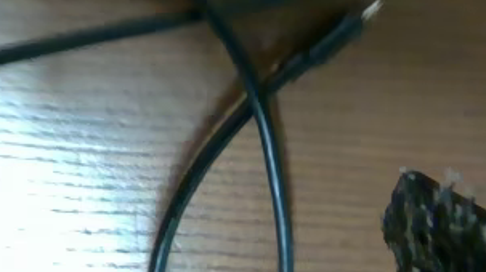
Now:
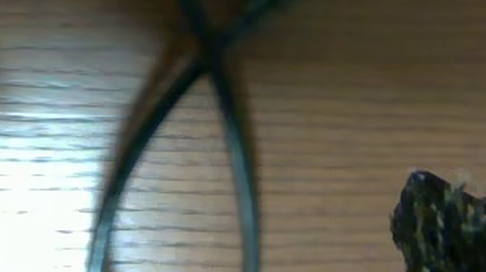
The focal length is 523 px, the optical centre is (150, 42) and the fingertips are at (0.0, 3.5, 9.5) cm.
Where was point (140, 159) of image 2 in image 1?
[191, 190]
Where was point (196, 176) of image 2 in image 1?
[239, 207]
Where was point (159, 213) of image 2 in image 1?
[206, 239]
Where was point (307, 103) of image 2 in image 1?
[335, 147]
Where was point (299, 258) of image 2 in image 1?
out of view
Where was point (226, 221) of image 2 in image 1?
[264, 249]
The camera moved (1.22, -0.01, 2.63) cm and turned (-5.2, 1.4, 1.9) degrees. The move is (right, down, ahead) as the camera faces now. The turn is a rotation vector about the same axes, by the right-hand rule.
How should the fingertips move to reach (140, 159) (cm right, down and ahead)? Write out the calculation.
Match in image 1: (191, 190)
Lens distortion: small
Without the rotation = (191, 190) rotated by (5.2, -1.4, -1.9) degrees = (181, 138)
Shift in x = 181 - 140 = 41 px
Pixels from centre = 181 - 150 = 31 px
Depth = (focal length · move right - pixels from centre · move ahead) / shift = (523 · 1.22 - 31 · 2.63) / 41 = (638.06 - 81.53) / 41 = 556.53 / 41 = 13.6 cm
Right of the camera = (x - centre x) · depth / focal length = (140 - 150) · 13.6 / 523 = -0.3 cm
Down from the camera = (y - centre y) · depth / focal length = (159 - 42) · 13.6 / 523 = 3.0 cm
Offset = (right, down, depth) - fingertips = (-0.3, 3.0, 13.6) - (0.0, 3.5, 9.5) = (-0.3, -0.5, 4.1) cm
Would the fingertips close on that exact spot? no
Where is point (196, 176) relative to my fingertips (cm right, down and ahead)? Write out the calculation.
Match in image 1: (239, 207)
Lens distortion: small
Without the rotation = (239, 207) rotated by (5.2, -1.4, -1.9) degrees = (228, 153)
Shift in x = 228 - 196 = 32 px
Pixels from centre = 228 - 150 = 78 px
Depth = (focal length · move right - pixels from centre · move ahead) / shift = (523 · 1.22 - 78 · 2.63) / 32 = (638.06 - 205.14) / 32 = 432.92 / 32 = 13.5 cm
Right of the camera = (x - centre x) · depth / focal length = (196 - 150) · 13.5 / 523 = 1.2 cm
Down from the camera = (y - centre y) · depth / focal length = (176 - 42) · 13.5 / 523 = 3.5 cm
Offset = (right, down, depth) - fingertips = (1.2, 3.5, 13.5) - (0.0, 3.5, 9.5) = (1.2, 0.0, 4.0) cm
Would the fingertips close on that exact spot? no
